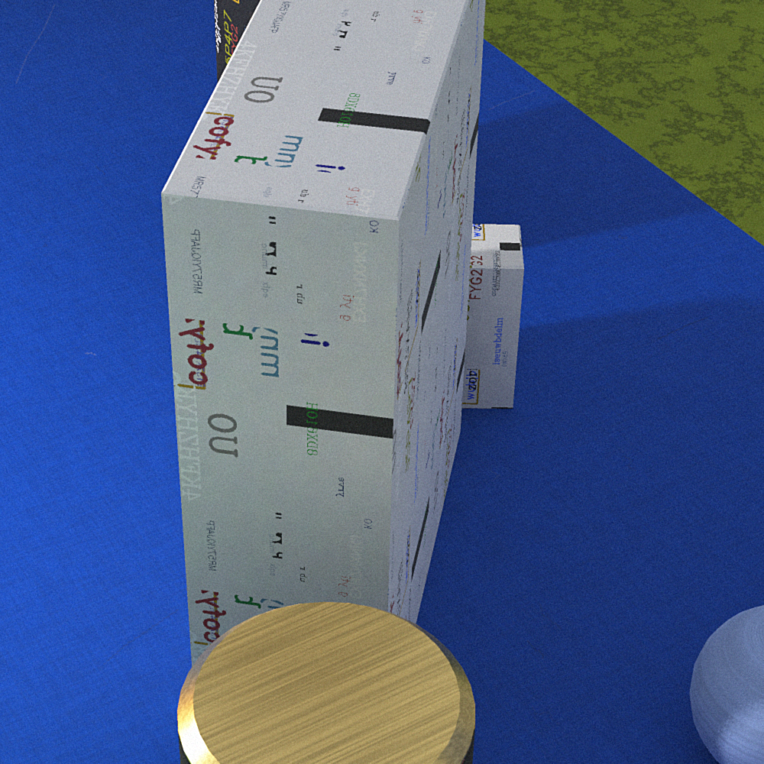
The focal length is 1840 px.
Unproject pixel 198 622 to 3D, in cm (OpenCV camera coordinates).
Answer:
(-5.5, 7.2, 55.4)

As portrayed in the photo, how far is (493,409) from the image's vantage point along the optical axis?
0.721 meters

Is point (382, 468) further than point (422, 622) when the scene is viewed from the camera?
No

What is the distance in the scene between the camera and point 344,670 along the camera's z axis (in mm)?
462

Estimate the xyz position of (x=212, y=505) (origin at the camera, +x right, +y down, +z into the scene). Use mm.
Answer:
(-48, 35, 523)

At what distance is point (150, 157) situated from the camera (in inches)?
34.02

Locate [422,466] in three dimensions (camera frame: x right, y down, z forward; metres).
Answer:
(0.013, 0.027, 0.582)

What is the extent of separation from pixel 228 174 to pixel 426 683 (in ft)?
0.451

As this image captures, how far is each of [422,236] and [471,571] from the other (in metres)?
0.181

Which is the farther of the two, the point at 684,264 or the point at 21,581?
the point at 684,264

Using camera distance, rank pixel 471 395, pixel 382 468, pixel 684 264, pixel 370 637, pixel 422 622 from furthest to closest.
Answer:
1. pixel 684 264
2. pixel 471 395
3. pixel 422 622
4. pixel 382 468
5. pixel 370 637

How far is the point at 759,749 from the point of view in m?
0.545

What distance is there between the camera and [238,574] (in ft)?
1.766

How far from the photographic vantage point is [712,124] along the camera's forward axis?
2.317 meters

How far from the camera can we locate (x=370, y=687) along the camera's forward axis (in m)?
0.458

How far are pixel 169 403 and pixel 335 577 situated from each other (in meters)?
0.206

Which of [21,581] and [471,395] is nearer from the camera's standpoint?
[21,581]

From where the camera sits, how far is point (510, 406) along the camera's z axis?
0.719 m

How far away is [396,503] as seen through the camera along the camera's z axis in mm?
523

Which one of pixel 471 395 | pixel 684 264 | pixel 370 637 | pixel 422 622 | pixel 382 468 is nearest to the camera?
pixel 370 637

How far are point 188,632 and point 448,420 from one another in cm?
11.7

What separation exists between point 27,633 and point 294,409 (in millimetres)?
176

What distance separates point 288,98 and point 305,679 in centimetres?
15.6
